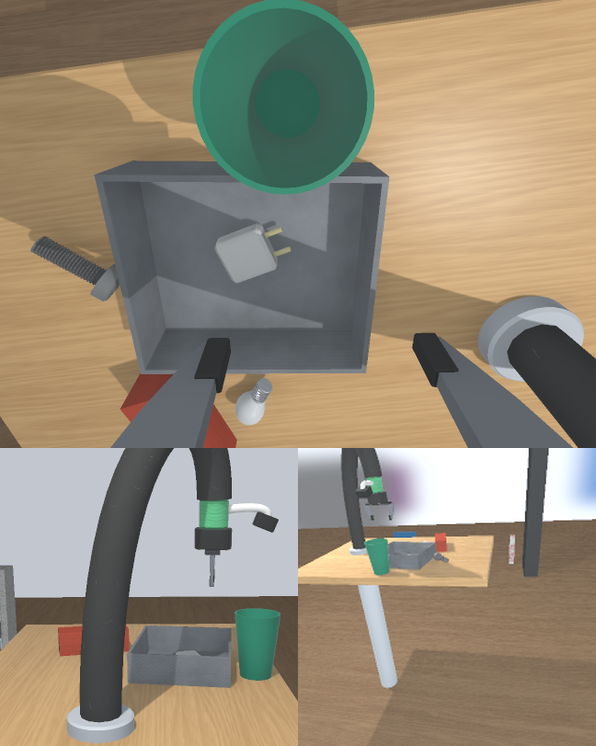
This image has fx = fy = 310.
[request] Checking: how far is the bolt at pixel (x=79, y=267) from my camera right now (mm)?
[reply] About 256 millimetres
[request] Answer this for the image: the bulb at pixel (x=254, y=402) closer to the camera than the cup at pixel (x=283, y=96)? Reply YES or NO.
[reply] NO
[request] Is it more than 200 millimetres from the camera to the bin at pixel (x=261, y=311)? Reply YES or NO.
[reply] YES
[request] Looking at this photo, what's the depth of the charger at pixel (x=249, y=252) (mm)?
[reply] About 249 millimetres
